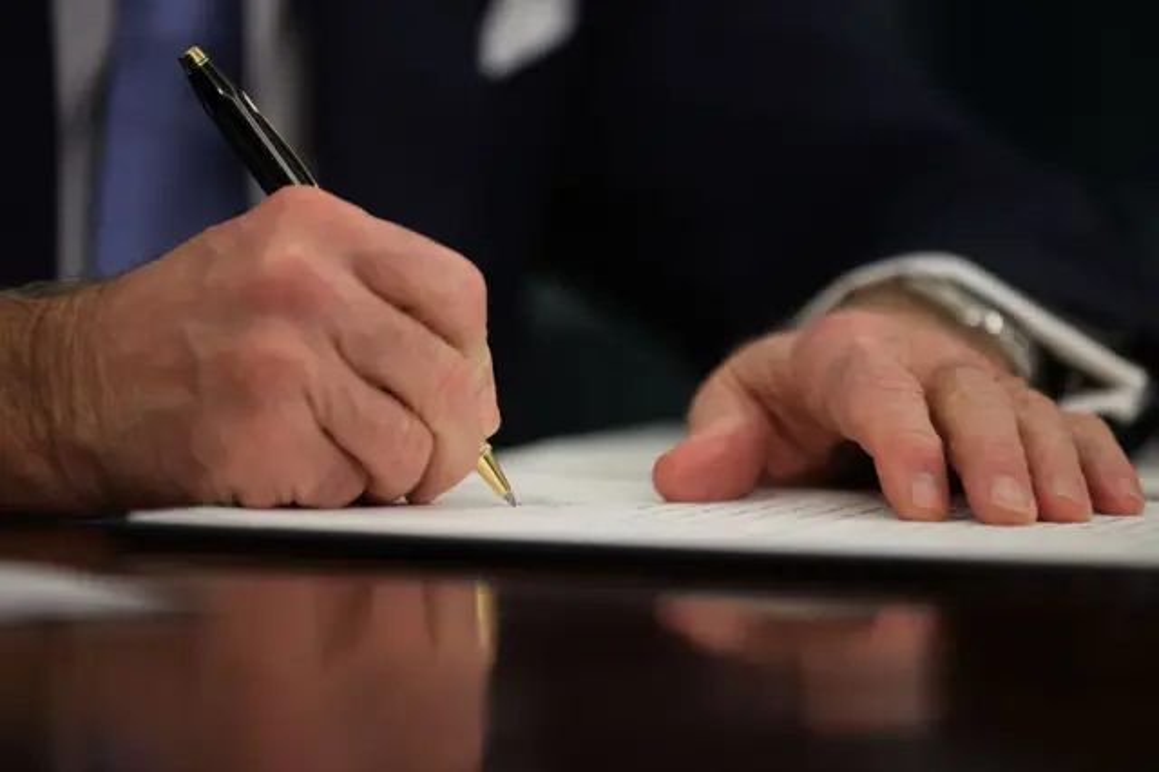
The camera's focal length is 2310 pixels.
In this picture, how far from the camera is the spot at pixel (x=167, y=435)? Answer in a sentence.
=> In this image, the depth of the spot at pixel (x=167, y=435) is roughly 50.4 cm.
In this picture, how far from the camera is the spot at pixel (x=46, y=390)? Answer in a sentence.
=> In this image, the depth of the spot at pixel (x=46, y=390) is roughly 51.7 cm.
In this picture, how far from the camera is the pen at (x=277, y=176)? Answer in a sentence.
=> In this image, the depth of the pen at (x=277, y=176) is roughly 54.4 cm.
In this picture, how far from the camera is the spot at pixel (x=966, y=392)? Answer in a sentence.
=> In this image, the depth of the spot at pixel (x=966, y=392) is roughly 54.8 cm.
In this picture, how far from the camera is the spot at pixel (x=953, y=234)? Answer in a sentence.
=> In this image, the depth of the spot at pixel (x=953, y=234) is roughly 74.9 cm.
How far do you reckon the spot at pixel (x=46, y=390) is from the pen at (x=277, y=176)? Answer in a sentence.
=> Measured in 3D, the distance from the spot at pixel (x=46, y=390) to the pen at (x=277, y=176) is 7.5 cm.
